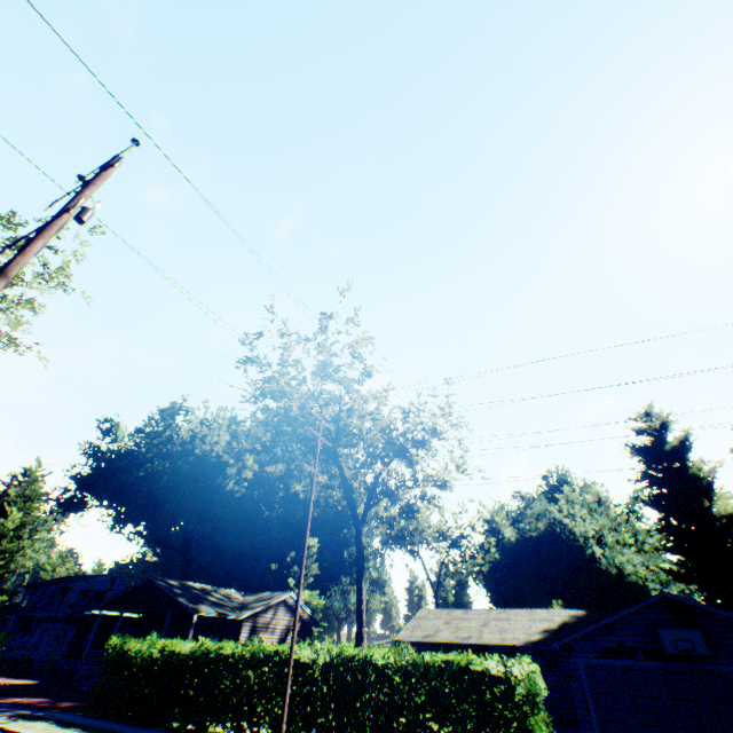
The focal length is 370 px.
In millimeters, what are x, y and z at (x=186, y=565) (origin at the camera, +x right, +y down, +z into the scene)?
(-28470, 31362, 57844)

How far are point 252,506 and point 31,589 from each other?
35944 mm

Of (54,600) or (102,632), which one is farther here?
(54,600)

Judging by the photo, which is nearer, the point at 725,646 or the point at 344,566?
the point at 725,646

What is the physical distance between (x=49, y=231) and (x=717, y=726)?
28.1 meters

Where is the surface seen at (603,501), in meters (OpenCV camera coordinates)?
(39.53, 22.49, 61.25)

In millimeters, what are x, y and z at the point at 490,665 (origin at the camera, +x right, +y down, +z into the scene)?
(3878, 9347, 11438)

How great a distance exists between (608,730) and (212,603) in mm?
25333

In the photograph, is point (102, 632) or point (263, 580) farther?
point (263, 580)

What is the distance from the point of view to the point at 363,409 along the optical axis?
3150 cm

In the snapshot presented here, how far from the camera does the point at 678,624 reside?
17188 mm

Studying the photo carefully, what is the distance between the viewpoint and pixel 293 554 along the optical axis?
50.7 metres

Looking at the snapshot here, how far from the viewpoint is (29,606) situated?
5125 cm

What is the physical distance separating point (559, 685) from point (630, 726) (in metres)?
5.78

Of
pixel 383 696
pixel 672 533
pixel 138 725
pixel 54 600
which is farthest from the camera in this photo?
pixel 54 600

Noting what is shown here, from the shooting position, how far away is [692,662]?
1638 cm

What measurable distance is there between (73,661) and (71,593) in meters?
21.8

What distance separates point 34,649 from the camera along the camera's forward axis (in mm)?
45312

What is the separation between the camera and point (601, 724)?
650 inches

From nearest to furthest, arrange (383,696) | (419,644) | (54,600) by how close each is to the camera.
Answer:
(383,696), (419,644), (54,600)

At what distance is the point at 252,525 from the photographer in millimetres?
53375

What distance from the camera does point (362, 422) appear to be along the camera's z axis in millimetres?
28219

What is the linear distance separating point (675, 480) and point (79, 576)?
7785cm
